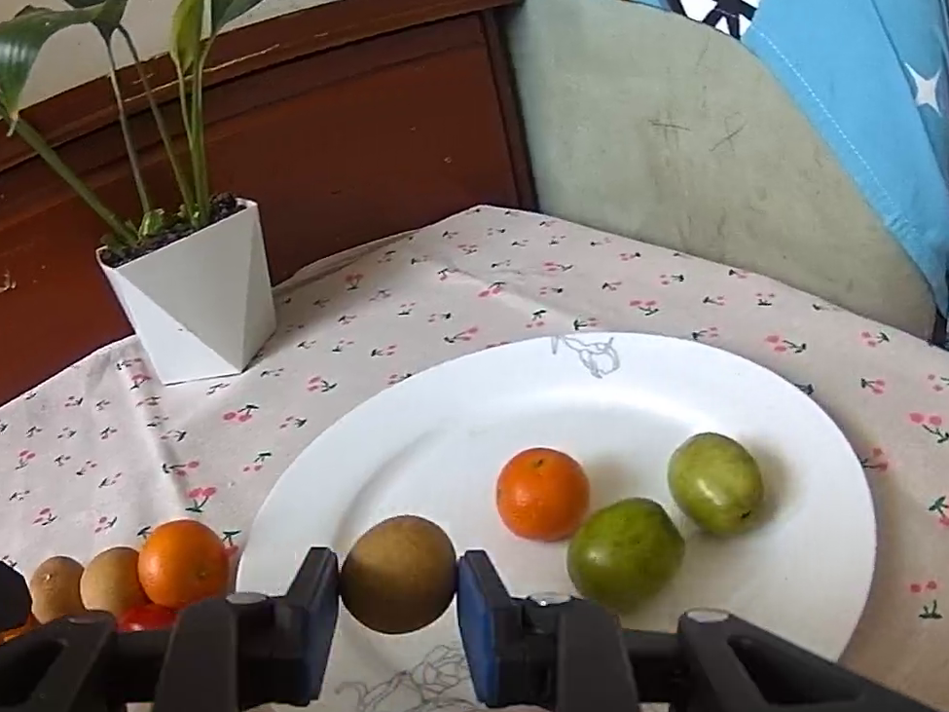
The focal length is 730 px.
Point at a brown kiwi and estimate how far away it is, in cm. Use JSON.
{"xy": [400, 572], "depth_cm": 12.9}
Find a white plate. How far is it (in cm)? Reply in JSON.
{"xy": [775, 404], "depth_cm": 22.8}
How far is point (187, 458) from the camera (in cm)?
32.7
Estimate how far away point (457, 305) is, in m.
0.392
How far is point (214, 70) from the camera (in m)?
0.393
